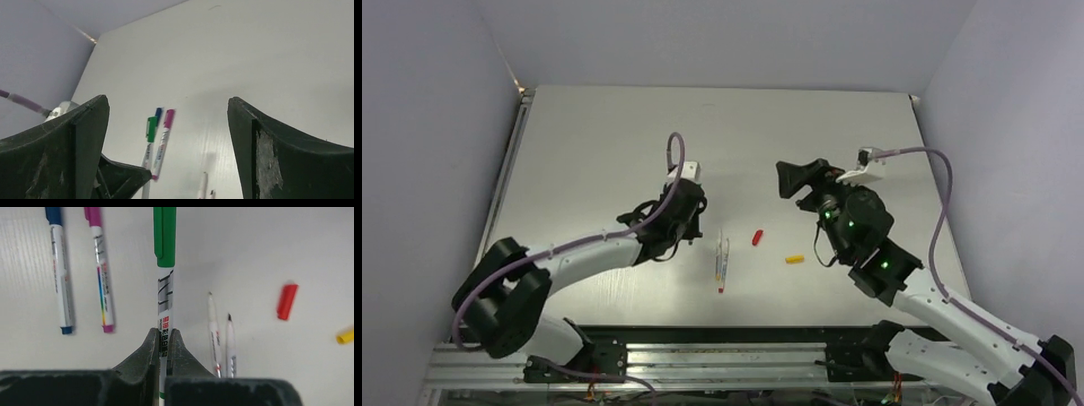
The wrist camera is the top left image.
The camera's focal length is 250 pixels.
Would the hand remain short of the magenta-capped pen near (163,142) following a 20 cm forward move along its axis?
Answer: Nope.
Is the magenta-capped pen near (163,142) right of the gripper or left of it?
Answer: Should be left.
